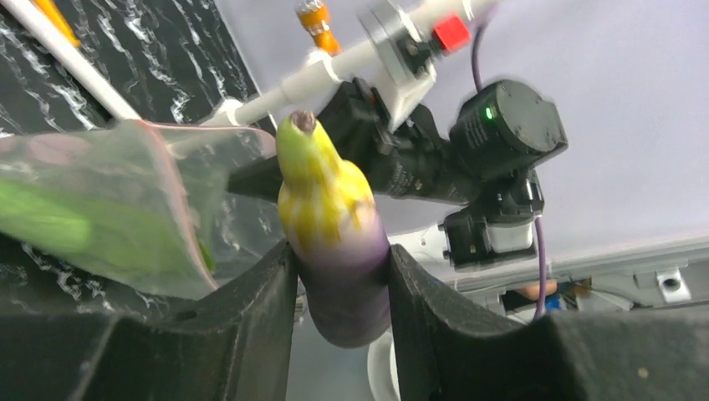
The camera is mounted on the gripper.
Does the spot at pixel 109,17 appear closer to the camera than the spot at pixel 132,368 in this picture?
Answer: nope
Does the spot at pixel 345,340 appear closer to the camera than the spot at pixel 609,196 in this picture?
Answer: yep
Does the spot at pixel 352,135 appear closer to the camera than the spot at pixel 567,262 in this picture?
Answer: yep
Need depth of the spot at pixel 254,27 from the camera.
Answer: 824 mm
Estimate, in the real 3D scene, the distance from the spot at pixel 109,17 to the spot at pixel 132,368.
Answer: 686 mm
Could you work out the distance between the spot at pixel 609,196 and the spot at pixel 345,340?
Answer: 802 mm
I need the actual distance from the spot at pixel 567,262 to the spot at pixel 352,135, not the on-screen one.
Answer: 722 mm
